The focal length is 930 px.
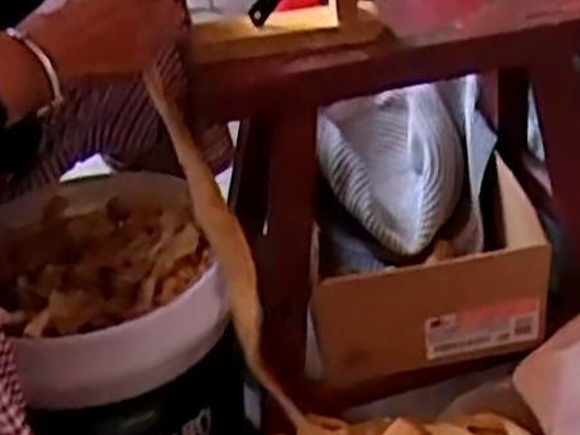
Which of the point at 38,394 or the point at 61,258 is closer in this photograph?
the point at 38,394

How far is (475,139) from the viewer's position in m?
0.960

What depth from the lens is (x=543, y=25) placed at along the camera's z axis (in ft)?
2.577

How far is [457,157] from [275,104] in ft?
0.966

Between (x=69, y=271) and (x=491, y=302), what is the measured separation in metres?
0.376

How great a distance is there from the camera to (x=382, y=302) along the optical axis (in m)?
0.815

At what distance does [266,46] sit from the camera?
2.492 ft

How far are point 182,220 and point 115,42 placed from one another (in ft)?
0.841

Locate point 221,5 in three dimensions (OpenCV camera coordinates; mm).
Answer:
(-155, -484, 2133)

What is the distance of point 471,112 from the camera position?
96.1cm

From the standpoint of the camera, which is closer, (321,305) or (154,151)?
(321,305)

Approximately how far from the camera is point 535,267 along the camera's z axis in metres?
0.807

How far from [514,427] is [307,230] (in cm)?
25.3

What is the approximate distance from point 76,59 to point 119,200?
312mm

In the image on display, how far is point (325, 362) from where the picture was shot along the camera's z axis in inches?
33.82

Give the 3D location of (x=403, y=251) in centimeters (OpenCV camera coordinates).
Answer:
(11.9, 3.6, 97.2)

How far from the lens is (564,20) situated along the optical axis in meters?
0.792

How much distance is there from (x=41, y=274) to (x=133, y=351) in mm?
125

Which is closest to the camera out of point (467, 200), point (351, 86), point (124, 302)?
point (351, 86)

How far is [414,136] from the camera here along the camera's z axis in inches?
39.00

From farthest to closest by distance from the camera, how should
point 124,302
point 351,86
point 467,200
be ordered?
point 467,200
point 124,302
point 351,86

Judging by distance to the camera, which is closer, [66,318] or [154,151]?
[66,318]

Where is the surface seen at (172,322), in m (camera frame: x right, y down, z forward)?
(-0.097, 0.087, 0.786)
